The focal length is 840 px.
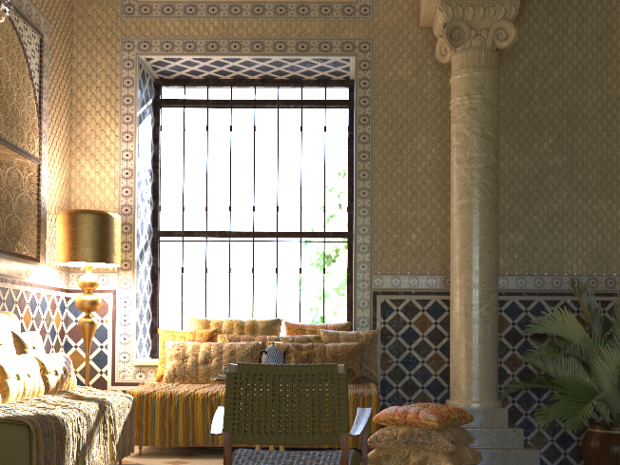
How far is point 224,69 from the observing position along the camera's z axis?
11.8 m

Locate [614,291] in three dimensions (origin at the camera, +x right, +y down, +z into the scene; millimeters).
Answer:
(3890, 748, 10596)

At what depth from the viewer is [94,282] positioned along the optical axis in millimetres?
10048

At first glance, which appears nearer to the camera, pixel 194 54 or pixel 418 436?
pixel 418 436

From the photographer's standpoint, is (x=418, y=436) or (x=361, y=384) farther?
(x=361, y=384)

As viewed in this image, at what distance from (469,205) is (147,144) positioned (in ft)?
14.9

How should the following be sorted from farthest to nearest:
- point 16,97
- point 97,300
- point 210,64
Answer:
point 210,64 > point 97,300 > point 16,97

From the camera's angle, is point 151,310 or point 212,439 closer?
point 212,439

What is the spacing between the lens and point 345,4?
36.8 feet

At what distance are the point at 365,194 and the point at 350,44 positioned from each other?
1.95m

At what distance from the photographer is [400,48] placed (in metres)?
11.1

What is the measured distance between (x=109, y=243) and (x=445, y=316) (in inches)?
166

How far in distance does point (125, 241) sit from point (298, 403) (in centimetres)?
712

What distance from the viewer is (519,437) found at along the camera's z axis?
30.6ft

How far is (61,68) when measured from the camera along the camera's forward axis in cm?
1088

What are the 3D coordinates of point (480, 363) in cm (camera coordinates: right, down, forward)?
(199, 152, 965)

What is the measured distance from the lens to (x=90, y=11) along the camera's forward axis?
37.3 feet

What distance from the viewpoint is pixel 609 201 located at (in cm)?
1074

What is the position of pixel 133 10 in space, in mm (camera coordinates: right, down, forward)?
(-2273, -2842, 11328)

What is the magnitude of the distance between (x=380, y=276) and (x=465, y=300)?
53.2 inches

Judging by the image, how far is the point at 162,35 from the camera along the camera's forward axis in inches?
444

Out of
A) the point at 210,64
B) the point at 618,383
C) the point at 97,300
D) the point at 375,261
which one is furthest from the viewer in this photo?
the point at 210,64

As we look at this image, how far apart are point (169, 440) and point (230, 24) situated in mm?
5390
